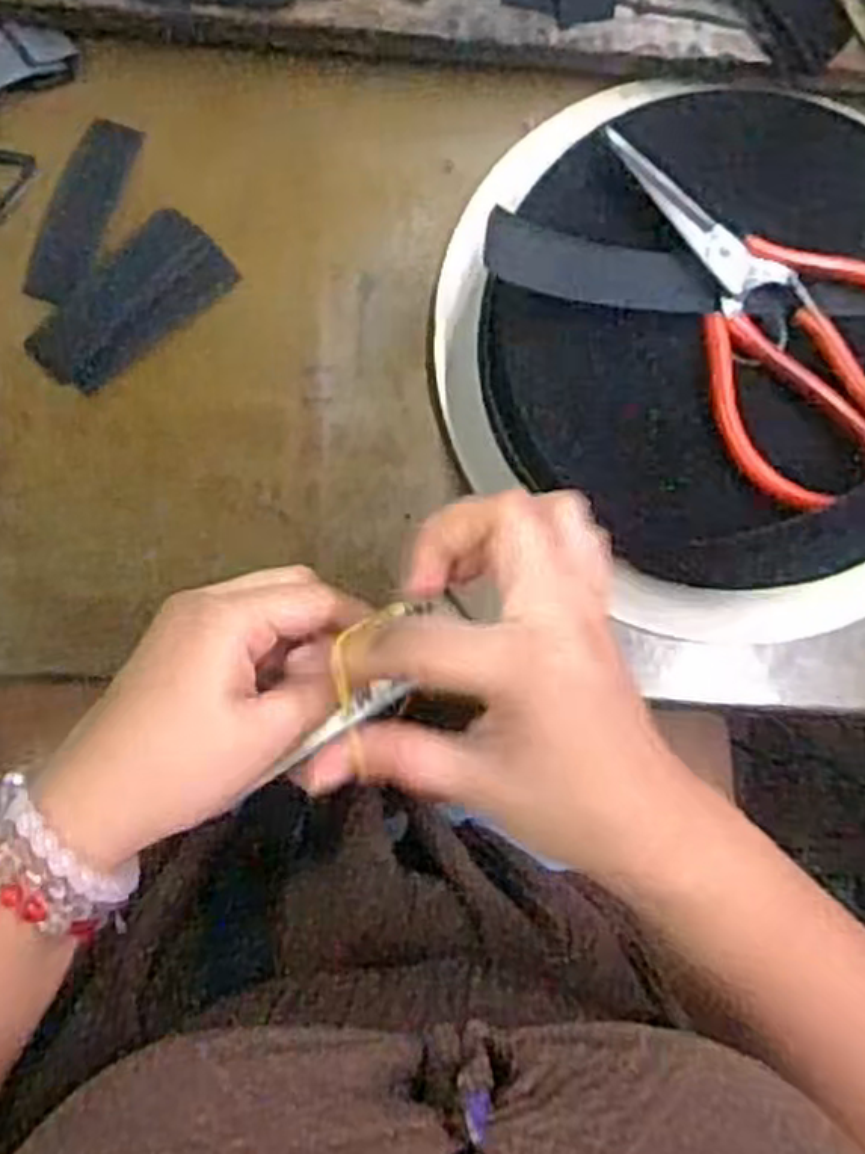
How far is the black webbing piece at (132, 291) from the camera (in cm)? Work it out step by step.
Edges: (52, 378), (208, 234)
True size ≈ 9.3 cm
Apparent size = √((208 − 52)² + (378 − 234)²) = 212 px
Focal length ≈ 1060 px
Distance from the camera = focal length × true size ÷ apparent size = 1060 × 9.3 ÷ 212 = 46.5 cm
